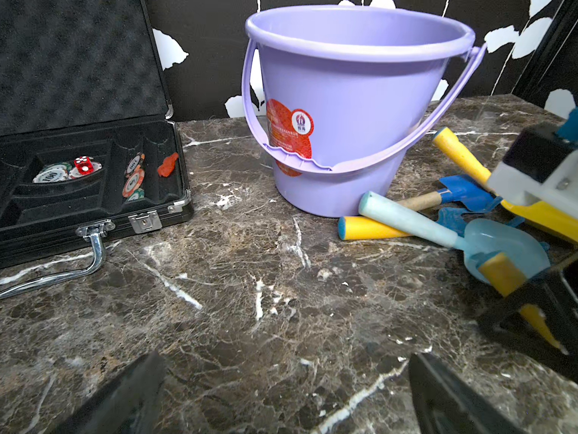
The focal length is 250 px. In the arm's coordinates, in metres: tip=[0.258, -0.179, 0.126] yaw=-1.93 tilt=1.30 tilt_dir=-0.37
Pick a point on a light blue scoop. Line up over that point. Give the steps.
Light blue scoop: at (505, 244)
Spot straight below the gripper: (278, 433)
Gap right in the image: about 0.240 m
Gap up in the image: about 0.146 m
Image right, in the arm's axes = (cos(yaw), sin(yaw)) = (cos(-1.93), sin(-1.93)) = (-0.352, -0.936)
Image up, in the arm's axes = (-sin(yaw), cos(yaw)) = (0.936, -0.352)
Move = gap right * image right + gap up * image up = 0.240 * (-0.352, -0.936) + 0.146 * (0.936, -0.352) = (0.052, -0.276) m
New position = tip + move = (0.258, -0.179) + (0.052, -0.276) = (0.310, -0.455) m
Distance to move = sqrt(0.052^2 + (-0.276)^2) = 0.281 m
Lined up before moving (within 0.02 m)? 0.281 >= 0.02, so no
